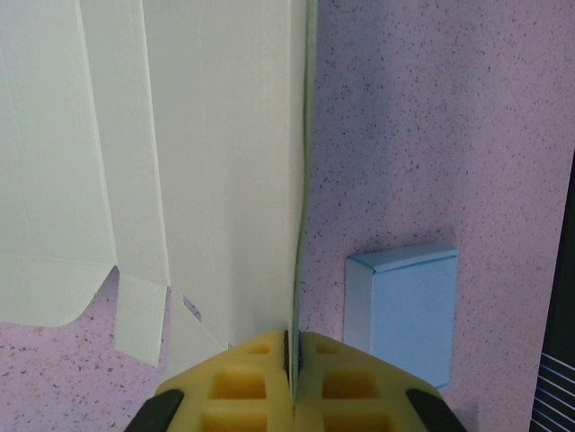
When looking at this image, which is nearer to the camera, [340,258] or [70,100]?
[70,100]

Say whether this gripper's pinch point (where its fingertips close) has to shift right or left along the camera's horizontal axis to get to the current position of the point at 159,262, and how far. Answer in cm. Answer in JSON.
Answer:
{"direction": "left", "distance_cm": 7.2}

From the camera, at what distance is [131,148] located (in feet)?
0.589

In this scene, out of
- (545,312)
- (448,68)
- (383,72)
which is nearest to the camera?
(383,72)

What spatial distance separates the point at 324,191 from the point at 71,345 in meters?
0.240

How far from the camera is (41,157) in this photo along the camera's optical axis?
182mm

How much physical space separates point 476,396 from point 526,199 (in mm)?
266

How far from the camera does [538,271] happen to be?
46.5 centimetres

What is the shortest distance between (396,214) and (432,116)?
4.13 inches

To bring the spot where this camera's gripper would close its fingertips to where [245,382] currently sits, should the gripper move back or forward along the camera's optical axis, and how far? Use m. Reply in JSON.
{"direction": "back", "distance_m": 0.023}

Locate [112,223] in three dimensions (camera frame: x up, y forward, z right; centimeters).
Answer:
(-0.2, 19.1, -9.6)

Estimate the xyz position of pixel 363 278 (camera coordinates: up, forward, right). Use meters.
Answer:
(-0.053, 0.320, 0.068)

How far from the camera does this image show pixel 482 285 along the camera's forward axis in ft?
1.400

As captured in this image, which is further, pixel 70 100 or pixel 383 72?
pixel 383 72

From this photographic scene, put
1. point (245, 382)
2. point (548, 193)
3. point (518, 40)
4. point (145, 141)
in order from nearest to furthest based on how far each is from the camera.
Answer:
point (245, 382) < point (145, 141) < point (518, 40) < point (548, 193)

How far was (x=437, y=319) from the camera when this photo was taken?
348 mm

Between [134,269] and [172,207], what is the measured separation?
4.8 cm

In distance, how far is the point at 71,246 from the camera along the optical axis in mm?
194

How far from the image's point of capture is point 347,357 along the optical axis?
0.243 ft

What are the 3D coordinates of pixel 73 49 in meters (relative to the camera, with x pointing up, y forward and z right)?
(0.084, 0.172, -0.107)

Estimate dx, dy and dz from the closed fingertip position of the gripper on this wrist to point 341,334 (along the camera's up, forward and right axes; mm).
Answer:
(-83, 267, 53)

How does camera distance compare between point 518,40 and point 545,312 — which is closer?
point 518,40

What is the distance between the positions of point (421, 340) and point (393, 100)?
23.5 centimetres

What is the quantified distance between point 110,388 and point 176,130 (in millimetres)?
235

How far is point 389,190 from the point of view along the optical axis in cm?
34.9

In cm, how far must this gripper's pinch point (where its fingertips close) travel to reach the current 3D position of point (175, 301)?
11.6

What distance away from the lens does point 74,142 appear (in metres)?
0.182
